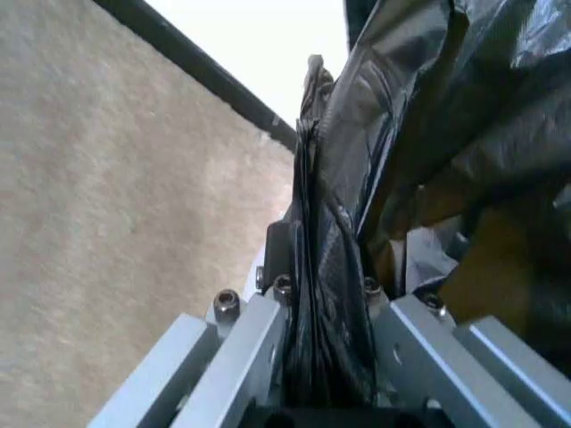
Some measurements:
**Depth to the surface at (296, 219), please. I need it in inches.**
4.3 in

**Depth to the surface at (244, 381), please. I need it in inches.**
2.5 in

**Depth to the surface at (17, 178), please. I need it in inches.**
12.5 in

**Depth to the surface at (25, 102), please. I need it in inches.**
13.0 in

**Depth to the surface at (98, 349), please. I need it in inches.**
14.2 in

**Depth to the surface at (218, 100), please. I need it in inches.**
21.0 in

